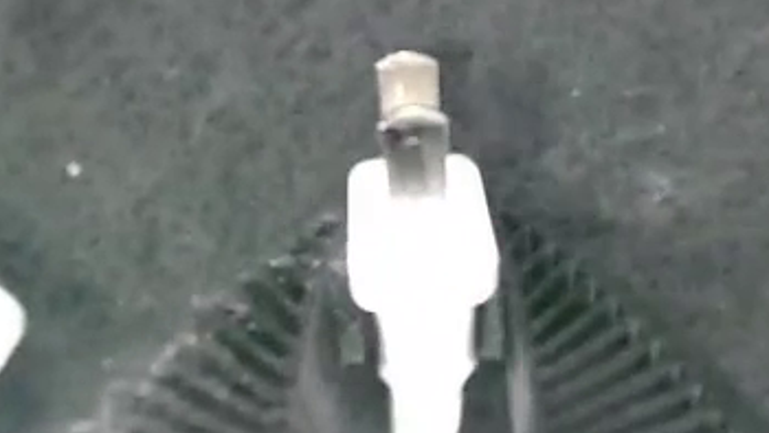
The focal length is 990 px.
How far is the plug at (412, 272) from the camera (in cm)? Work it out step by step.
Real size ≈ 1.6 cm
Endpoints: (351, 285), (497, 255)
Size in the image = √((497 − 351)² + (285 − 255)²) = 149 px
Distance = focal length × real size ÷ size in the image = 990 × 1.6 ÷ 149 = 10.6 cm
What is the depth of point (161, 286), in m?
0.121
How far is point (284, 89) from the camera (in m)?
0.114
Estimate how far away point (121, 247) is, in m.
0.119
